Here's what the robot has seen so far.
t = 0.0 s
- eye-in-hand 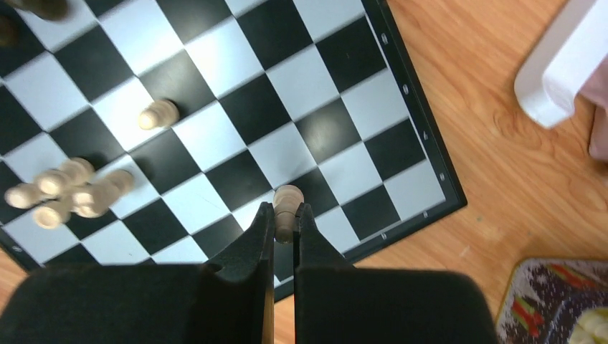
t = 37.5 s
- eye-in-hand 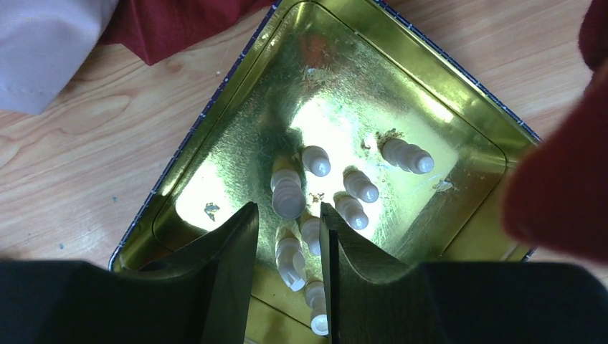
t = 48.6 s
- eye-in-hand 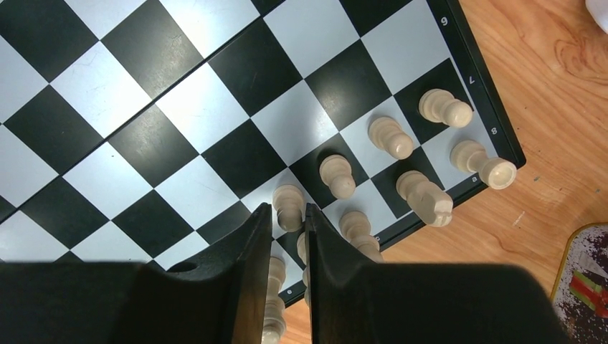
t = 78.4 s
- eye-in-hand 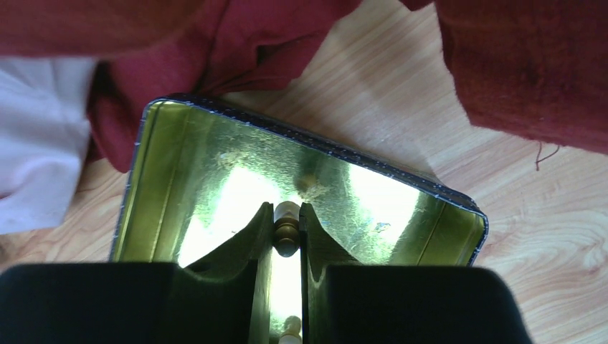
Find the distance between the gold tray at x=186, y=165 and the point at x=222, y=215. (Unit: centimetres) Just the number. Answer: 4.0
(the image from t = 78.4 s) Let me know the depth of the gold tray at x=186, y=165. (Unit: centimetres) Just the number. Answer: 19.2
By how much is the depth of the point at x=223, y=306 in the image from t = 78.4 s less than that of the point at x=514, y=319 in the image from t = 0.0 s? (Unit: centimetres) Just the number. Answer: 19.4
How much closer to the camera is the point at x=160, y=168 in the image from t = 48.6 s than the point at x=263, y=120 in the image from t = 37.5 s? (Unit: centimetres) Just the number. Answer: 2.4
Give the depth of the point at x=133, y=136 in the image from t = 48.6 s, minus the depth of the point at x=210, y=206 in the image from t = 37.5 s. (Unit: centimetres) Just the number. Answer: -4.0
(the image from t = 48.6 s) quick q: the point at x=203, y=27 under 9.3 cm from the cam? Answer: No
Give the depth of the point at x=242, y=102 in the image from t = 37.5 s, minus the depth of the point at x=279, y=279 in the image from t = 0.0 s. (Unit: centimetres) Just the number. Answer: 13.6
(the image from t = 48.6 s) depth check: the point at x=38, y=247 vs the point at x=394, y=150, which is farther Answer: point at x=38, y=247
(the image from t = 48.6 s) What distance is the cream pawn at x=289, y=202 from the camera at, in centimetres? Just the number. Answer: 15.3
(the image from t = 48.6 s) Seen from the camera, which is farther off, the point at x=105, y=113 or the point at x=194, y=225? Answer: point at x=194, y=225
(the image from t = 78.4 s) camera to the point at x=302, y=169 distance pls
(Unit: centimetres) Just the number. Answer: 19.1
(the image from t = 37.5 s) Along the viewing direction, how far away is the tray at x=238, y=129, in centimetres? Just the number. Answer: 17.9
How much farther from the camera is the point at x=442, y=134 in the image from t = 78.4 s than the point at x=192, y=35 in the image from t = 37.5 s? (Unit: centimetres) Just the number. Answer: 3.1
